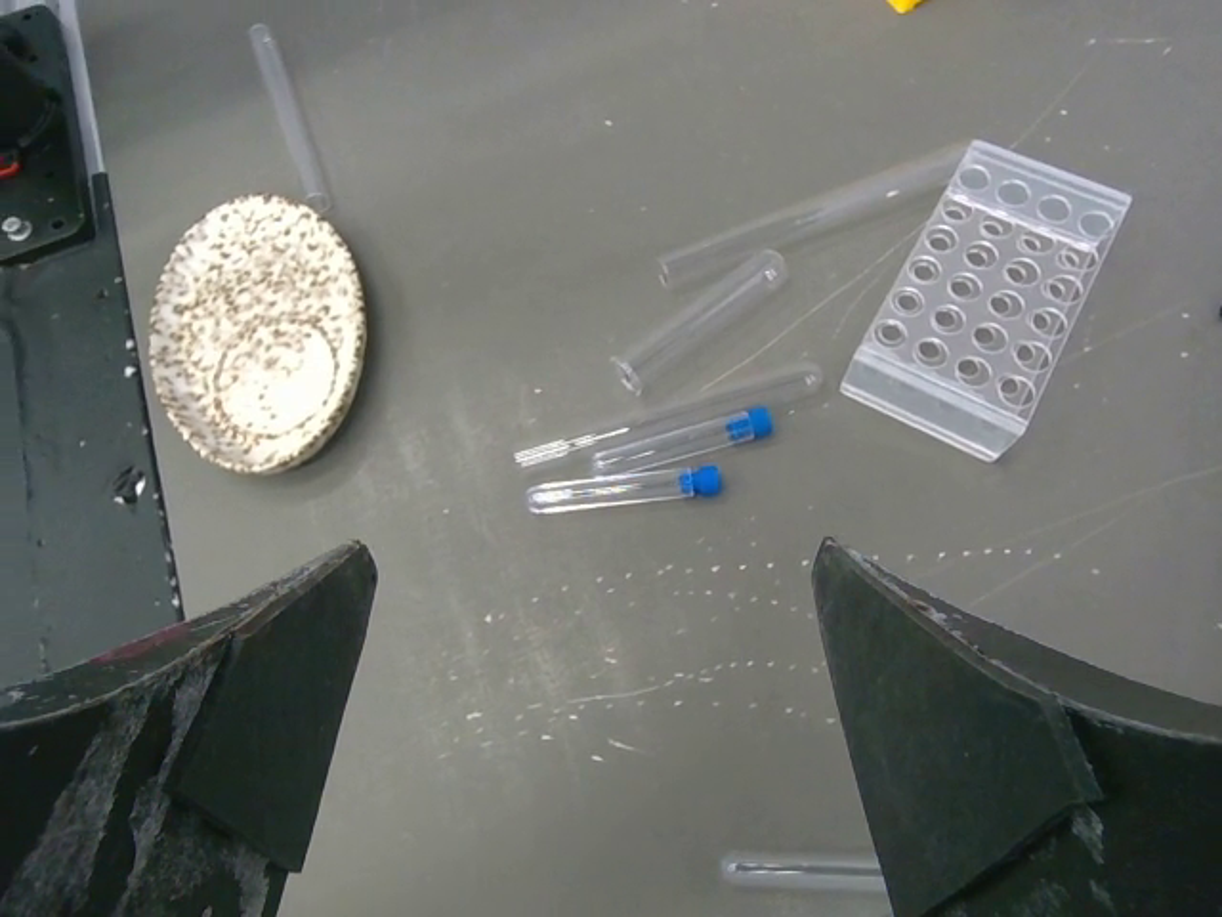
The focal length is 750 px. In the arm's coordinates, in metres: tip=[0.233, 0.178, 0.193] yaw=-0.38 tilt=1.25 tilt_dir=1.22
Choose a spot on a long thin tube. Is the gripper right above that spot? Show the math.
Long thin tube: at (905, 182)
Spot straight below the gripper: (624, 670)
Error right in the image: about 0.148 m
Error up in the image: about 0.246 m
Image right, in the arm's axes = (cos(yaw), sin(yaw)) = (cos(-0.38), sin(-0.38)) = (0.929, -0.371)
Image up, in the arm's axes = (-sin(yaw), cos(yaw)) = (0.371, 0.929)
Move = error right * image right + error up * image up = 0.148 * (0.929, -0.371) + 0.246 * (0.371, 0.929) = (0.229, 0.174) m
Goal = tip + move = (0.233, 0.178) + (0.229, 0.174) = (0.462, 0.352) m
Distance to move = sqrt(0.229^2 + 0.174^2) = 0.288 m
Lined up (within 0.02 m)? 0.288 >= 0.02, so no
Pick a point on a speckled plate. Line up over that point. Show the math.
Speckled plate: at (256, 325)
Spot straight below the gripper: (624, 670)
Error right in the image: about -0.192 m
Error up in the image: about 0.173 m
Image right, in the arm's axes = (cos(yaw), sin(yaw)) = (cos(-0.38), sin(-0.38)) = (0.929, -0.371)
Image up, in the arm's axes = (-sin(yaw), cos(yaw)) = (0.371, 0.929)
Move = error right * image right + error up * image up = -0.192 * (0.929, -0.371) + 0.173 * (0.371, 0.929) = (-0.114, 0.232) m
Goal = tip + move = (0.233, 0.178) + (-0.114, 0.232) = (0.119, 0.410) m
Distance to move = sqrt((-0.114)^2 + 0.232^2) = 0.258 m
Lined up before moving (within 0.02 m)? 0.258 >= 0.02, so no
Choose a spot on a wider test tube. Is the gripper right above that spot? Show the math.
Wider test tube: at (760, 276)
Spot straight below the gripper: (624, 670)
Error right in the image: about 0.070 m
Error up in the image: about 0.193 m
Image right, in the arm's axes = (cos(yaw), sin(yaw)) = (cos(-0.38), sin(-0.38)) = (0.929, -0.371)
Image up, in the arm's axes = (-sin(yaw), cos(yaw)) = (0.371, 0.929)
Move = error right * image right + error up * image up = 0.070 * (0.929, -0.371) + 0.193 * (0.371, 0.929) = (0.137, 0.153) m
Goal = tip + move = (0.233, 0.178) + (0.137, 0.153) = (0.370, 0.331) m
Distance to move = sqrt(0.137^2 + 0.153^2) = 0.205 m
Lined up (within 0.02 m)? 0.205 >= 0.02, so no
